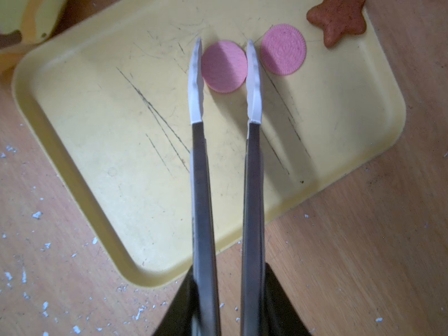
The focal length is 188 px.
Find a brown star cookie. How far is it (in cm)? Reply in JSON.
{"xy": [337, 20], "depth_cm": 16.8}
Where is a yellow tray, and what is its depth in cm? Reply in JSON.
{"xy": [127, 151], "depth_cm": 17.4}
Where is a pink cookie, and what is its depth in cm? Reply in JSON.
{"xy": [224, 66], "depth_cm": 16.9}
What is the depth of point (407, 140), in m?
0.193
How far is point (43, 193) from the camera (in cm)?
17.4
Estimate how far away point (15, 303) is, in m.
0.178
